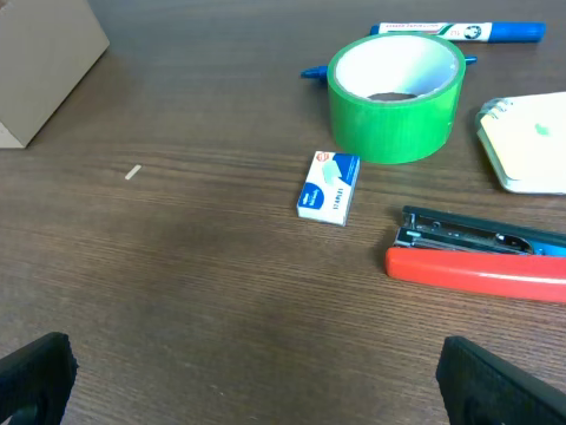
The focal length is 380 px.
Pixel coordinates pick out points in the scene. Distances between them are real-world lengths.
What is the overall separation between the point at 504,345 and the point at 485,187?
103 millimetres

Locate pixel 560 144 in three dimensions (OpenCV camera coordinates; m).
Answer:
(0.170, -0.042, 0.245)

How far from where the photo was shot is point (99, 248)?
0.28 meters

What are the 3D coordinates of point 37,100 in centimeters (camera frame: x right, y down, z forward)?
(-25.6, -11.6, 37.8)

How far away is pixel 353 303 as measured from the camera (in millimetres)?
220

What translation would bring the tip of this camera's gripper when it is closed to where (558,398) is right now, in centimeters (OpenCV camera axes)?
(5.3, -0.3, -2.7)

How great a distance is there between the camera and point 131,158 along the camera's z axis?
1.094ft

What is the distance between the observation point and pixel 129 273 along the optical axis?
258mm

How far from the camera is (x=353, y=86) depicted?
305 mm

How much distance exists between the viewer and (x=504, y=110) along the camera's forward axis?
10.71 inches

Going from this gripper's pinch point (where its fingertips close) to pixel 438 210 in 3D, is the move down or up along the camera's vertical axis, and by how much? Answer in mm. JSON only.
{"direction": "up", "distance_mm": 36}

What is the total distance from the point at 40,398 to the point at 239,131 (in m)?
0.28

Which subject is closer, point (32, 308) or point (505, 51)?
point (32, 308)

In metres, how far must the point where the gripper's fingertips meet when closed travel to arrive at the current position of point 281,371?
0.12

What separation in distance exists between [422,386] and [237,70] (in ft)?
1.08

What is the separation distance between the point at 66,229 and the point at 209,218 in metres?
0.12

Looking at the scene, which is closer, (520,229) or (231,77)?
(520,229)

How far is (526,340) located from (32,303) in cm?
30.0

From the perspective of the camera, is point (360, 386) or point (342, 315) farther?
point (342, 315)

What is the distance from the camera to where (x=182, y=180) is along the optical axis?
30.5 centimetres

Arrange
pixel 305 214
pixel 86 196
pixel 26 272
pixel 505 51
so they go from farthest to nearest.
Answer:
pixel 505 51 > pixel 86 196 > pixel 26 272 > pixel 305 214

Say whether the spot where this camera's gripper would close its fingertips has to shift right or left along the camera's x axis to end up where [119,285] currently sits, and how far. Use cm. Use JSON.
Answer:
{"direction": "left", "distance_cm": 10.4}

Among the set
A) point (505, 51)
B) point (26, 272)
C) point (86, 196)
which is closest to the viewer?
point (26, 272)

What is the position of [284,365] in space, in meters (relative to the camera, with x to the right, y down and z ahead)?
(0.001, 0.082, 0.205)

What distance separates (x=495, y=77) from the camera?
31.7cm

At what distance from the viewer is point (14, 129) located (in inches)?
14.00

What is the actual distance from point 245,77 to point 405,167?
192mm
